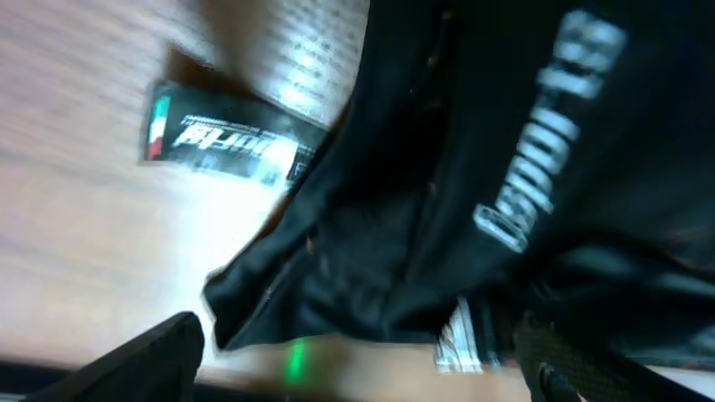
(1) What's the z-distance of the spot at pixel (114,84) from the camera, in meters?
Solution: ~0.096m
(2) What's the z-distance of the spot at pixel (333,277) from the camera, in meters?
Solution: ~0.147m
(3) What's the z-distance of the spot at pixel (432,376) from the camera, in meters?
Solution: ~0.256m
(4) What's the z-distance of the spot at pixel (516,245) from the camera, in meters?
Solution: ~0.099m
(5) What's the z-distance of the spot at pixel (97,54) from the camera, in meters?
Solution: ~0.090m
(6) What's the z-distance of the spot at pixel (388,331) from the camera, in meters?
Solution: ~0.176m
